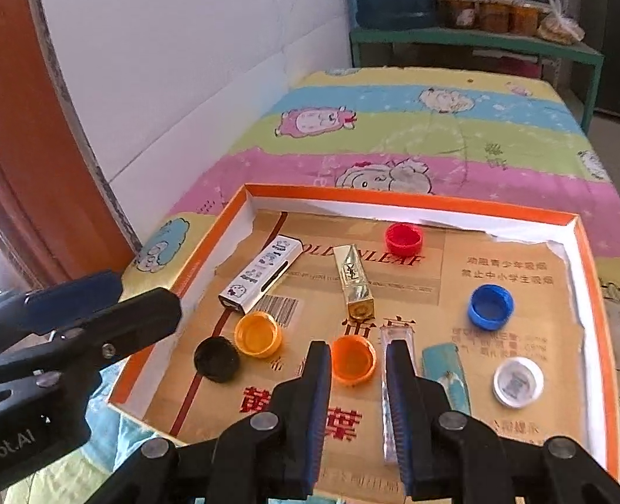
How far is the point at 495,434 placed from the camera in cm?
6.6

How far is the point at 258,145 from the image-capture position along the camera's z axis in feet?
1.53

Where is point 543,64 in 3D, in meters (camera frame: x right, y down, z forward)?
(1.224, -1.043, 1.461)

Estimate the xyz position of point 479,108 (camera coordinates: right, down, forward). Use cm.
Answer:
(24.8, -21.9, 46.6)

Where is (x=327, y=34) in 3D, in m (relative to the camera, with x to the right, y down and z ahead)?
(0.028, -0.555, 0.805)

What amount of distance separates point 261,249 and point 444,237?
156 millimetres

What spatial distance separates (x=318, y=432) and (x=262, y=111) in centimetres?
56.7

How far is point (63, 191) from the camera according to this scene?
26.6 cm

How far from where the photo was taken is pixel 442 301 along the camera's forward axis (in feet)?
0.77

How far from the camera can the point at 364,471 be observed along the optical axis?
0.17 m

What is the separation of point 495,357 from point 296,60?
673 millimetres

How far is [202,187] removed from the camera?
41.2 centimetres

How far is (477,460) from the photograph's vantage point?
0.06 metres

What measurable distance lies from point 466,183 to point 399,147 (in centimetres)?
10.0

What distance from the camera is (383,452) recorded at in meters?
0.16

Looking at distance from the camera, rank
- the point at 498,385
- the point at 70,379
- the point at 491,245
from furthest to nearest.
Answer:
1. the point at 491,245
2. the point at 498,385
3. the point at 70,379

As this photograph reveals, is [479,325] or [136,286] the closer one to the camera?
[479,325]

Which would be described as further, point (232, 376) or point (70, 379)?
point (232, 376)

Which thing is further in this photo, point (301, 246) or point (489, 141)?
point (489, 141)

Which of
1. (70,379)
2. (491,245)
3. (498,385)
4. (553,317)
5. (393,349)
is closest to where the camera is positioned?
(70,379)

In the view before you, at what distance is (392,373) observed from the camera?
99mm

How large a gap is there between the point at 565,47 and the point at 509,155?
826 mm

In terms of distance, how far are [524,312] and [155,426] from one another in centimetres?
26.6
